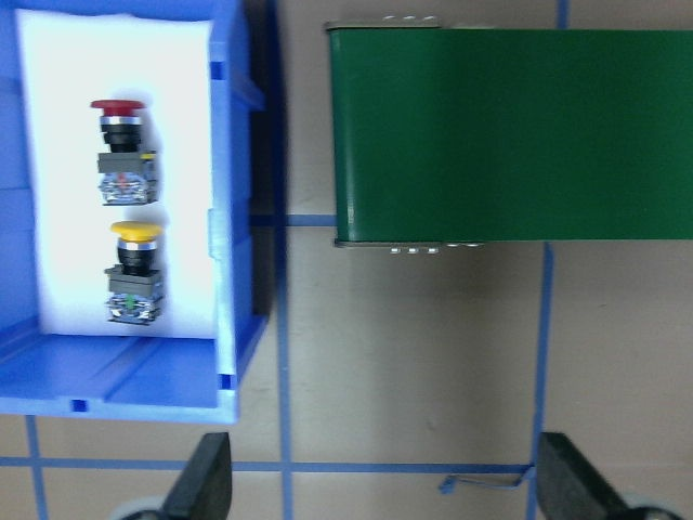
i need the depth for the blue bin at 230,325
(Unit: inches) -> ~13.0 in.
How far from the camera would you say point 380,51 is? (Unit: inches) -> ~13.5 in.
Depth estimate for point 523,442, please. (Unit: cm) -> ~47.6 cm.
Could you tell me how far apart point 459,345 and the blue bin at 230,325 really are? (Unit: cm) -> ~22.2 cm.
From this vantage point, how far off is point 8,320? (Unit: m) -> ~0.393 m.
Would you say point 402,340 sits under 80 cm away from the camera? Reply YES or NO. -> YES.
